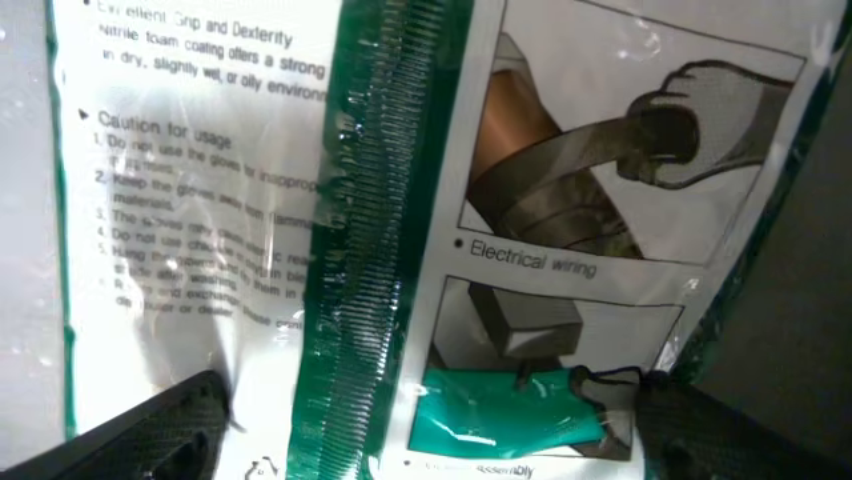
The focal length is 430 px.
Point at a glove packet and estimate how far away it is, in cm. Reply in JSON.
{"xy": [398, 240], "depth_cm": 7.9}
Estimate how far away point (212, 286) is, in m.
0.085
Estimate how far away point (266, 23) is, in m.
0.070
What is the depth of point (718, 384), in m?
0.089
